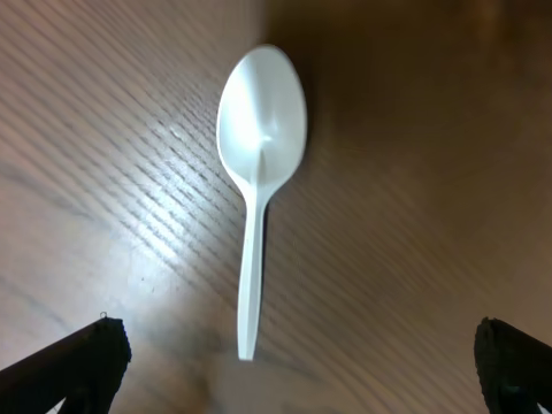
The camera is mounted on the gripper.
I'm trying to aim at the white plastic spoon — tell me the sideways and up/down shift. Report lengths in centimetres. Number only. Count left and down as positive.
1.3, -3.8
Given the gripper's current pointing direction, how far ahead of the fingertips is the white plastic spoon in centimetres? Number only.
8.4
